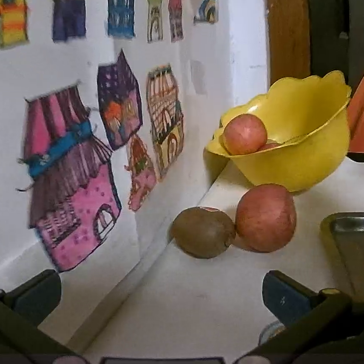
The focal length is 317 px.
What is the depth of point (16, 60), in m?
0.14
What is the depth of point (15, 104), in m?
0.15
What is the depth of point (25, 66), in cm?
14.5
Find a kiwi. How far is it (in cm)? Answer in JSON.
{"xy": [203, 233], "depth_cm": 30.5}
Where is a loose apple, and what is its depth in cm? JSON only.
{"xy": [265, 218], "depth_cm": 29.0}
